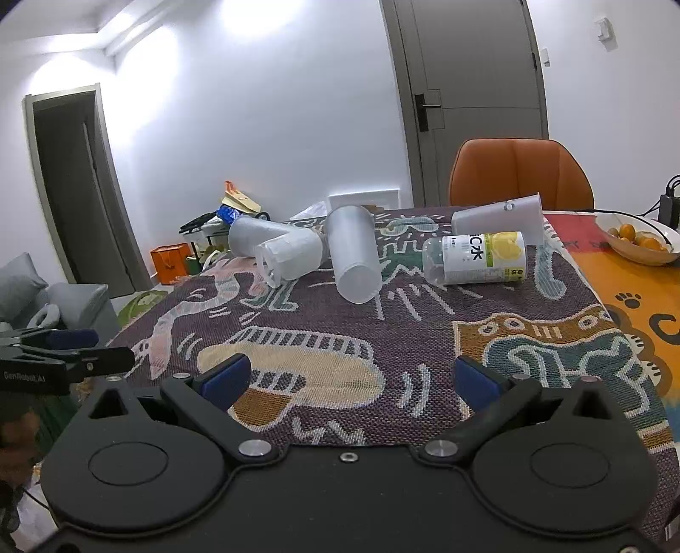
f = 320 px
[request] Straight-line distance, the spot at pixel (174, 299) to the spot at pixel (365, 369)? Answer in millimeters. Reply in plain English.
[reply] The spot at pixel (174, 299) and the spot at pixel (365, 369) are 377 mm apart.
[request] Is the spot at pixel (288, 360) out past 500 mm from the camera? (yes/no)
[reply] no
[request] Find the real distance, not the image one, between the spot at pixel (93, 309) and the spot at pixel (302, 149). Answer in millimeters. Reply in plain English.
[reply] The vector from the spot at pixel (93, 309) to the spot at pixel (302, 149) has a length of 1521 mm.
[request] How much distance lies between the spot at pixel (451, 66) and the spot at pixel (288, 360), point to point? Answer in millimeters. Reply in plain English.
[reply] The spot at pixel (451, 66) and the spot at pixel (288, 360) sit about 1810 mm from each other.
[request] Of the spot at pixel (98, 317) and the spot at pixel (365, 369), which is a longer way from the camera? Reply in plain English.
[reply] Between the spot at pixel (98, 317) and the spot at pixel (365, 369), the object deeper in the scene is the spot at pixel (98, 317).
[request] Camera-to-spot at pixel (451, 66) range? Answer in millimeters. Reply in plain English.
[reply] The camera sees the spot at pixel (451, 66) at a depth of 1409 mm.
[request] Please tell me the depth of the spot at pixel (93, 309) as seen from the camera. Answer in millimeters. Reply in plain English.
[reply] From the look of it, the spot at pixel (93, 309) is 1193 mm from the camera.
